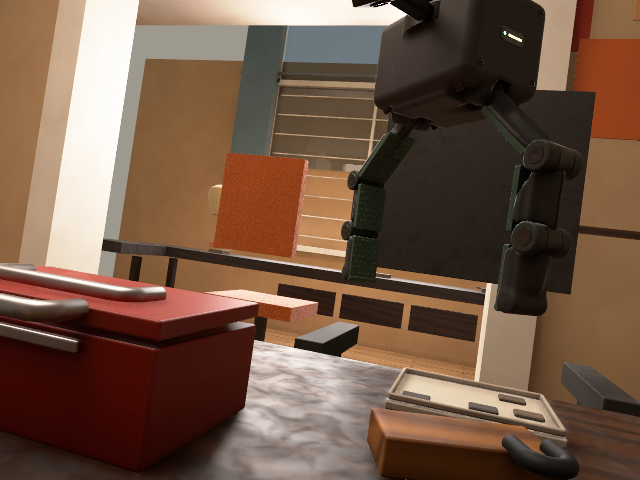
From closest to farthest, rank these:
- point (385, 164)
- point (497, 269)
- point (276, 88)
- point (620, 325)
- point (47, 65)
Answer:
point (385, 164), point (497, 269), point (620, 325), point (47, 65), point (276, 88)

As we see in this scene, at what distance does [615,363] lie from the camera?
2.114m

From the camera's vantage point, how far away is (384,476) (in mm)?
313

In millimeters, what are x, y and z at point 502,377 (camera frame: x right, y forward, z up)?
(792, 2143, -597)

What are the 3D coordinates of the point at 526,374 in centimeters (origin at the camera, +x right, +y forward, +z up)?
(88.6, 211.7, -57.7)

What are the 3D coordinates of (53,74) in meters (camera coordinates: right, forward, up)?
(-1.590, 2.945, 0.988)

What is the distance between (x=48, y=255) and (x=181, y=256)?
1.216 m

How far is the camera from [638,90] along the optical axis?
2.153 m

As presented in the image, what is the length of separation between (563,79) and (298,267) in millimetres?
2187

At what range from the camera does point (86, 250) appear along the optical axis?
3.165 metres

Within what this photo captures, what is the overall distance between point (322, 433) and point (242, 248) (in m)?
2.449

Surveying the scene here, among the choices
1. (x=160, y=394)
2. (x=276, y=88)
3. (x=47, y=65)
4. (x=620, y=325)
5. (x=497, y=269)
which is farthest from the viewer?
(x=276, y=88)

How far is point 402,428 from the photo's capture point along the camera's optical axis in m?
0.334

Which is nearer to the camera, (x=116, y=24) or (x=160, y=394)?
(x=160, y=394)

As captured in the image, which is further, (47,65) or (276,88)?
(276,88)

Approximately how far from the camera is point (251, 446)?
33.4 centimetres

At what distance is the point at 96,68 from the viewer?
305.4 cm

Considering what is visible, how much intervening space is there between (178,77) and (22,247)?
144.58 inches

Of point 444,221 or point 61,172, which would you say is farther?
point 61,172

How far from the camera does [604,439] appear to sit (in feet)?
1.515

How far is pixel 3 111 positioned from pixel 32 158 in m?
0.407

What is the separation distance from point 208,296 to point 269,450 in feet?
0.442

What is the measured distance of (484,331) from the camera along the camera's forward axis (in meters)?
2.242
